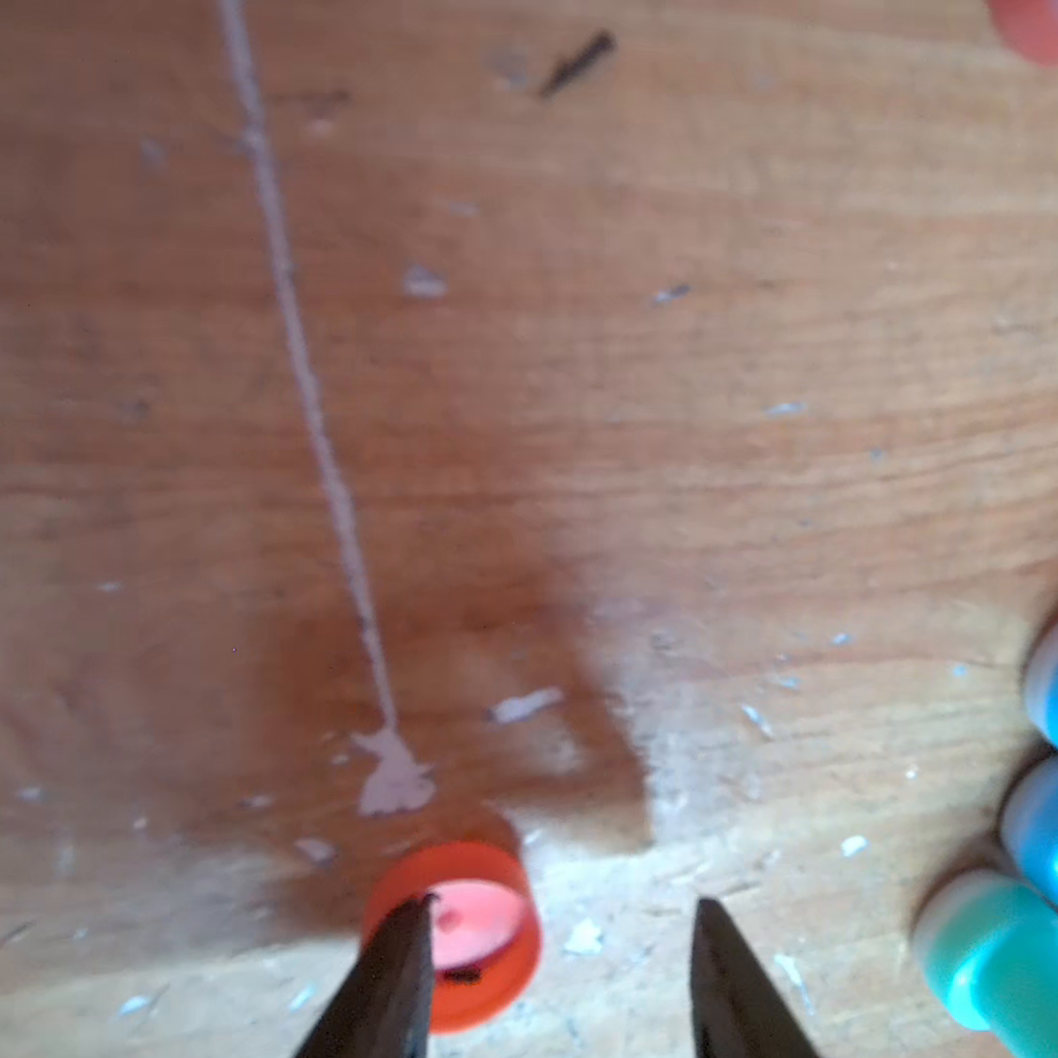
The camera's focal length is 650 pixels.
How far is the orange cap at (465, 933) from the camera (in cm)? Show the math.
Actual size ~ 2.8 cm
Endpoints: (406, 856), (515, 999)
Size in pixels = sqrt((515 - 406)**2 + (999 - 856)**2) = 180 px
Depth = focal length * actual size / size in pixels = 650 * 2.8 / 180 = 10.1 cm
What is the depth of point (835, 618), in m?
0.101
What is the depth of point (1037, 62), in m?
0.083
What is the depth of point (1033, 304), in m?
0.093
